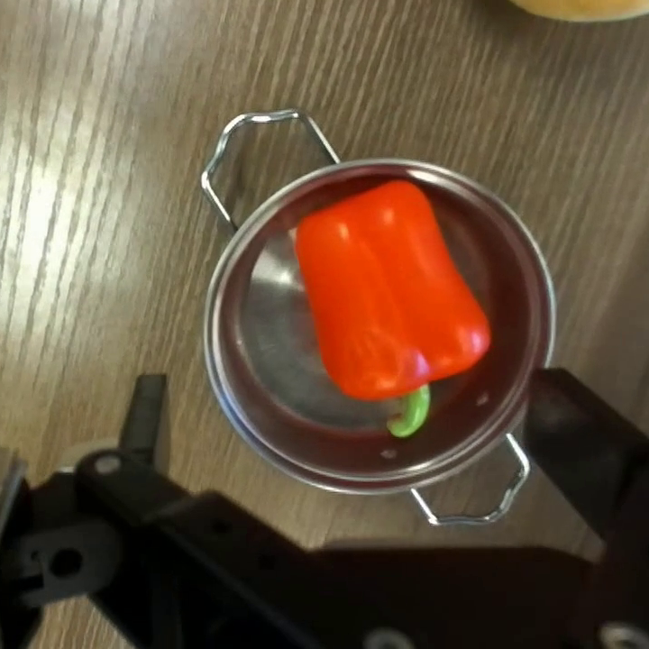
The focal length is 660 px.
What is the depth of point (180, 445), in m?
0.236
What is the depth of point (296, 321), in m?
0.221
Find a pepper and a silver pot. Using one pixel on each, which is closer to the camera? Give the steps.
Pepper: at (398, 316), depth ≈ 17.6 cm
Silver pot: at (318, 434), depth ≈ 21.8 cm
Compare the depths: 17.6 < 21.8
Closer to the camera: pepper
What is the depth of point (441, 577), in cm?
9.0
